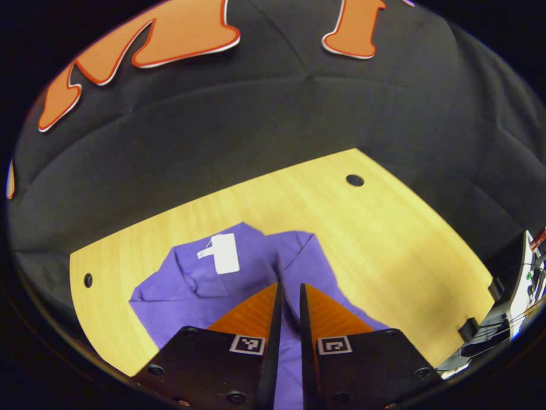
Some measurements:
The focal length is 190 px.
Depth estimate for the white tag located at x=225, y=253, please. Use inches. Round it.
About 16 in.
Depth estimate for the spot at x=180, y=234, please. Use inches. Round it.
About 18 in.
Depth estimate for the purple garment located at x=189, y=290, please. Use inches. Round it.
About 13 in.
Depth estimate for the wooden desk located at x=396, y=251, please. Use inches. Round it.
About 14 in.
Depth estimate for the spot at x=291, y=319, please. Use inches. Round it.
About 11 in.
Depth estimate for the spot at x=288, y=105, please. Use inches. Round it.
About 15 in.
